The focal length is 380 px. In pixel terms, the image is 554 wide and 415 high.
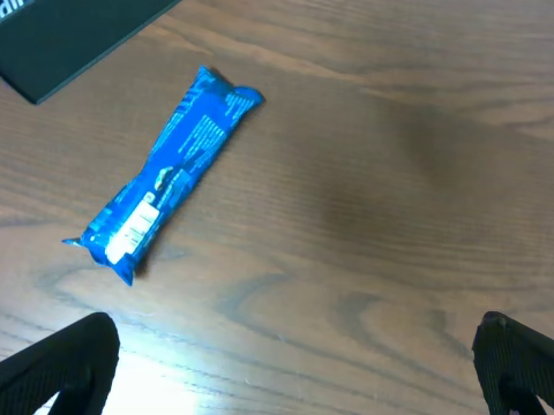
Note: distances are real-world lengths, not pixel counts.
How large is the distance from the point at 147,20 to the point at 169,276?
234mm

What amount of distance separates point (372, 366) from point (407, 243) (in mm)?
104

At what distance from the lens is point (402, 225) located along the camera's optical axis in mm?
320

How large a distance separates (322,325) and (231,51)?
0.257 meters

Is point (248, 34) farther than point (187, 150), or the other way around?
point (248, 34)

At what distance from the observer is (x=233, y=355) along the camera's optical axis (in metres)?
0.291

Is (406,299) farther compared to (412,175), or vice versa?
(412,175)

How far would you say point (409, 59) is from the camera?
1.170 feet

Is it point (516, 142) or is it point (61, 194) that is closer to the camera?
point (61, 194)

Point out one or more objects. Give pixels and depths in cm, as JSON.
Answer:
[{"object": "blue packet", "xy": [162, 173], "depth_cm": 27.7}]

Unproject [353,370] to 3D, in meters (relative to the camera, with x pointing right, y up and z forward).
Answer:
(0.061, -0.129, 0.292)

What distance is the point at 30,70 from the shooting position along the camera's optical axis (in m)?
0.302

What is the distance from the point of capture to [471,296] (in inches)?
12.17

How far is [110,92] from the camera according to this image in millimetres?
332

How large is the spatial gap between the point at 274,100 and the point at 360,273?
171mm

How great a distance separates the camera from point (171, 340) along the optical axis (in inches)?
11.45

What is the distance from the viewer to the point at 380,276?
0.309 meters

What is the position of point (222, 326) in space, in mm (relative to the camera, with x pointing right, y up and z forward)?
(-42, -93, 295)
